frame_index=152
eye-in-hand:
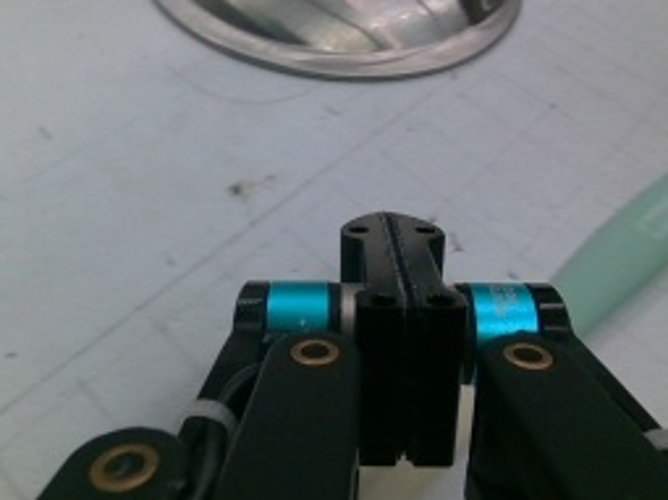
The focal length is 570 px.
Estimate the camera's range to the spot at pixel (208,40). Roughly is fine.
184 mm.
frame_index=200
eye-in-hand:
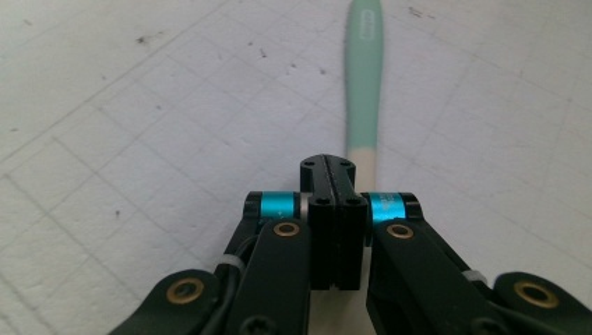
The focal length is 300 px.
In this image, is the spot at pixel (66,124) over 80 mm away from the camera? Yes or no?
Yes.
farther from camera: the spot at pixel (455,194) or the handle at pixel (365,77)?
The handle at pixel (365,77).
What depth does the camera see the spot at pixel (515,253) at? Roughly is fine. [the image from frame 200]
108 mm.
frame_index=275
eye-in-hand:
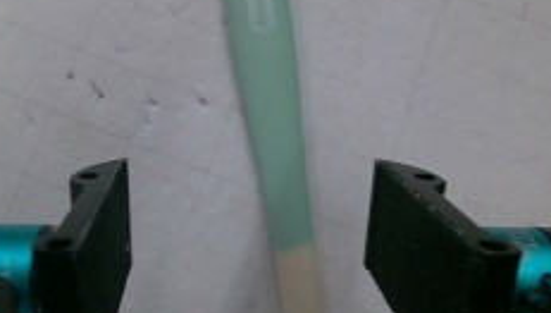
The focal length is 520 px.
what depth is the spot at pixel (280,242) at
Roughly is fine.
143 mm.
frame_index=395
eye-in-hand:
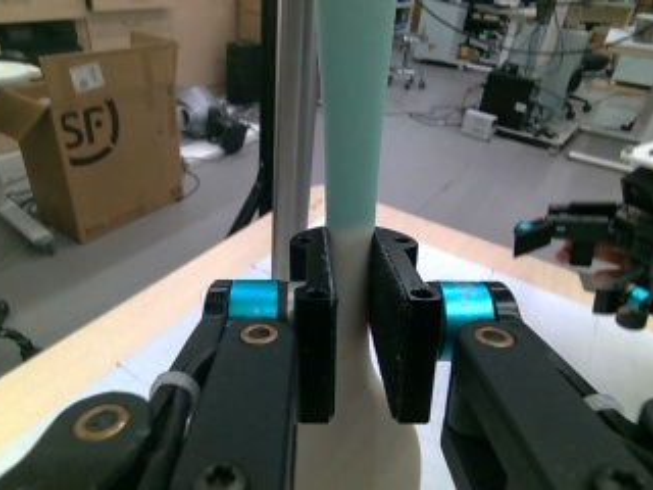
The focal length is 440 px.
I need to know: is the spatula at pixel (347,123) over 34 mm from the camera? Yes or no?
Yes.
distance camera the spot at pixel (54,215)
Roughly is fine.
1680 mm.
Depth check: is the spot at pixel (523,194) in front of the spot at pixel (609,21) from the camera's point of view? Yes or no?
Yes.
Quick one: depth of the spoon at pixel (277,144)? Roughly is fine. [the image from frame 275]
147 mm.
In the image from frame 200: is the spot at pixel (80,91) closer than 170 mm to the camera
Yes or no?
Yes.
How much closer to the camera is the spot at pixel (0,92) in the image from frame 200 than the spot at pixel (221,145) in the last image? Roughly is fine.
2373 mm.
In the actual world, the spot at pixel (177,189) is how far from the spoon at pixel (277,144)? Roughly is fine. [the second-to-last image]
31 mm.
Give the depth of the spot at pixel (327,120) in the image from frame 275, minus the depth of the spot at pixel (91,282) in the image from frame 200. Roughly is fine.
58 mm.
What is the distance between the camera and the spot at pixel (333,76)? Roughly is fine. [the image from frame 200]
145 mm.
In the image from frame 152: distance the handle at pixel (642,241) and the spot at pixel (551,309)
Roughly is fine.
89 mm.
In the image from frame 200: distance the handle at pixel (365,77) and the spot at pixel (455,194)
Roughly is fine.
65 mm.
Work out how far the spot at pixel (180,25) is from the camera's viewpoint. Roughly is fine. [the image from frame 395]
2889 mm.
